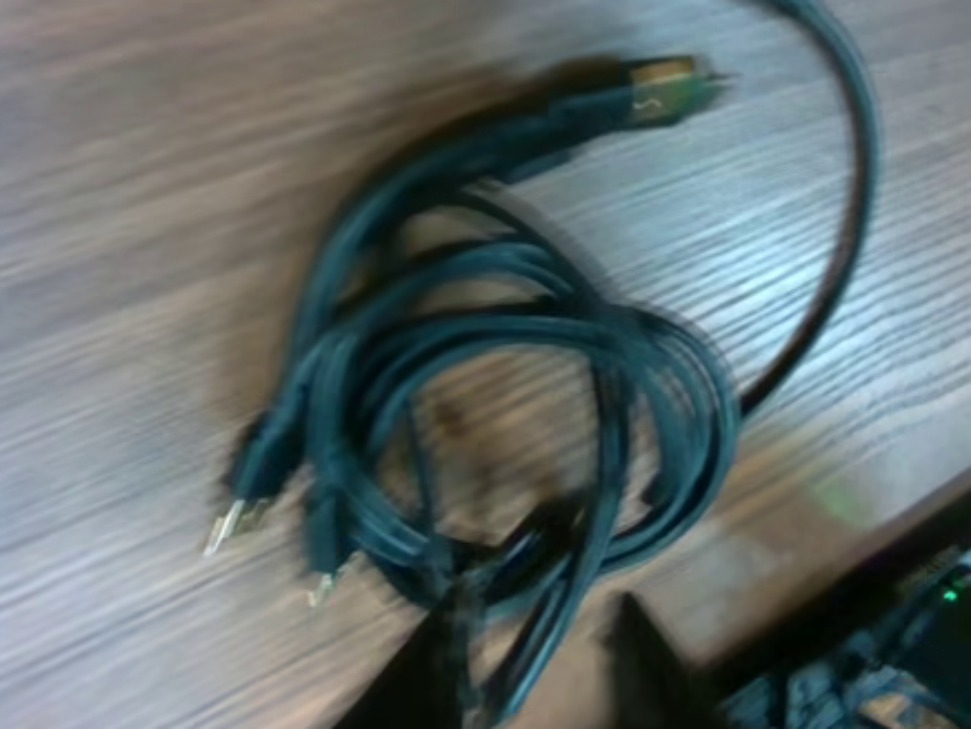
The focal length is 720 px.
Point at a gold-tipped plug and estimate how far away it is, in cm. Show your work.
Location: (674, 85)
Edge pixels: (678, 56), (680, 121)
Size in the image = sqrt((680 - 678)**2 + (121 - 56)**2) = 65 px
True size ~ 1.7 cm
Depth = focal length * true size / size in the image = 720 * 1.7 / 65 = 18.8 cm
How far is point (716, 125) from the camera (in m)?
0.207
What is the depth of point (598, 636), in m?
0.295
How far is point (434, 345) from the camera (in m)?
0.182
